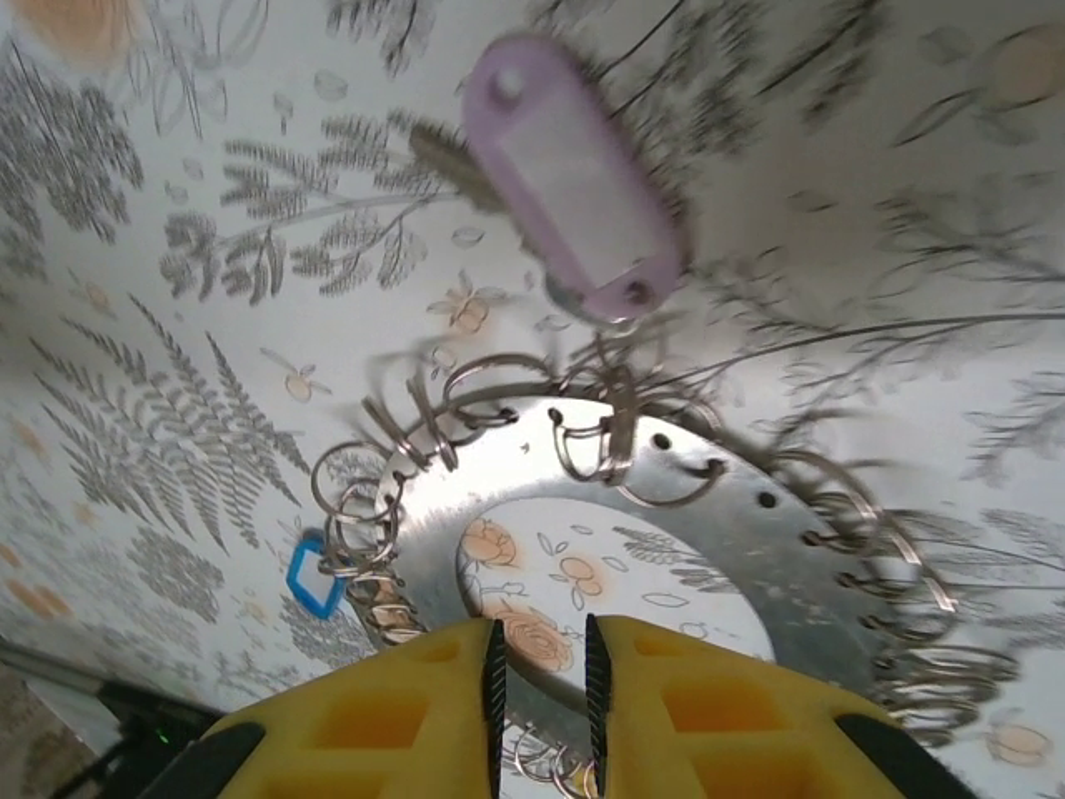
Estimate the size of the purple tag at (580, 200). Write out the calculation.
Actual span ~ 5.0 cm
Endpoints: (485, 48), (650, 312)
Span in the image = sqrt((650 - 485)**2 + (312 - 48)**2) = 311 px
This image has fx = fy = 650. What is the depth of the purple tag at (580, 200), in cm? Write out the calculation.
Distance = focal length * actual span / span in the image = 650 * 5.0 / 311 = 10.5 cm
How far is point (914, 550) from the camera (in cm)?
12.1
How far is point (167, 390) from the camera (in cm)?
20.3
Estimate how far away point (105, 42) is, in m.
0.136
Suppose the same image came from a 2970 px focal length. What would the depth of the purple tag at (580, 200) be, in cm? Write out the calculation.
Distance = focal length * actual span / span in the image = 2970 * 5.0 / 311 = 47.7 cm
